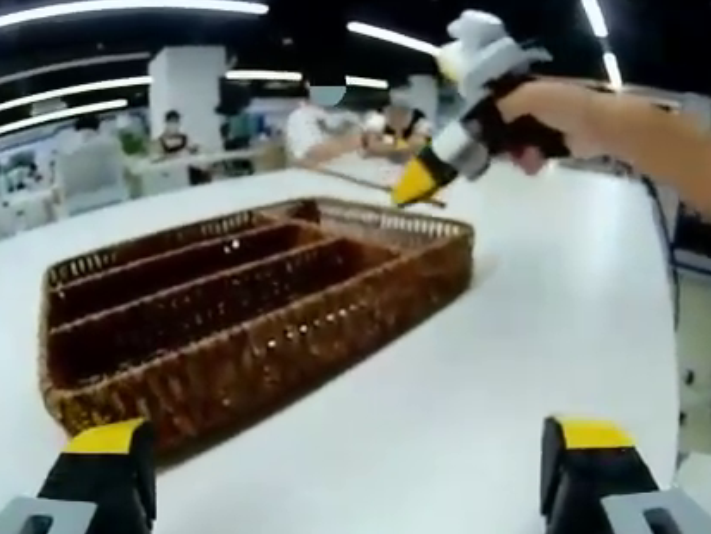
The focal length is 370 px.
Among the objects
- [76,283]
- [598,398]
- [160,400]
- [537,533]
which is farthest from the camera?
[76,283]

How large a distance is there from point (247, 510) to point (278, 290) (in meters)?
0.183

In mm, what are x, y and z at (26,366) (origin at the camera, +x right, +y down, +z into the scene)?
(-219, 67, 163)

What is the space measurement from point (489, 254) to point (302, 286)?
28.0 cm

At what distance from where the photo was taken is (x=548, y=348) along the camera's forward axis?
23.4 cm

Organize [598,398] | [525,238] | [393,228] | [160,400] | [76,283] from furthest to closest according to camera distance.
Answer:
[525,238] > [393,228] > [76,283] > [598,398] > [160,400]

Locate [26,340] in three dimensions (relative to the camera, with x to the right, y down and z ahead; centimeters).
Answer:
(-25.0, 5.7, 19.0)

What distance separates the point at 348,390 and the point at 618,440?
14.2 centimetres

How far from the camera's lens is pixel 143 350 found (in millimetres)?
210

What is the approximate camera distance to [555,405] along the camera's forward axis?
17.5 centimetres

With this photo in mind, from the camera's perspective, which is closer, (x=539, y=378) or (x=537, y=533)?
(x=537, y=533)

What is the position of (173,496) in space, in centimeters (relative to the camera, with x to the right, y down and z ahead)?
(-7.1, 9.2, 11.0)

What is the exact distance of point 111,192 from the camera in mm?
1858

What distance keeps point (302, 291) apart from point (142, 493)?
0.227 metres

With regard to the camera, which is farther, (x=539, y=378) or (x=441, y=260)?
(x=441, y=260)

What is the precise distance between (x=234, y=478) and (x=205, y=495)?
0.60 inches

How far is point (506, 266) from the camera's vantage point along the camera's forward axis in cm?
41.7

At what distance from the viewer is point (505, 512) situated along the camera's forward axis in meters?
0.113

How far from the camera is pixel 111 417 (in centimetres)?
12.3

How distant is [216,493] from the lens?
0.117m

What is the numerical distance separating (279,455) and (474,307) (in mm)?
212

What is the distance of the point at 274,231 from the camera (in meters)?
0.357

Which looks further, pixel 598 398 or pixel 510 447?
pixel 598 398
